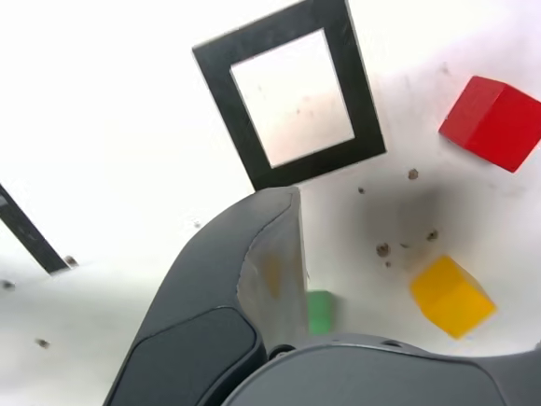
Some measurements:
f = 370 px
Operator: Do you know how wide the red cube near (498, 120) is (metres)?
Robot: Approximately 0.055m.
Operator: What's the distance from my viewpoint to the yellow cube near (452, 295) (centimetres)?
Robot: Approximately 26.8cm.
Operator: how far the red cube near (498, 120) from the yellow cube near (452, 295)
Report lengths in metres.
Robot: Approximately 0.128m.
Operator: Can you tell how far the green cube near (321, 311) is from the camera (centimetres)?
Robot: Approximately 29.4cm.
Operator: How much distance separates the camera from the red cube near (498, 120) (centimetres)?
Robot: Approximately 20.5cm.
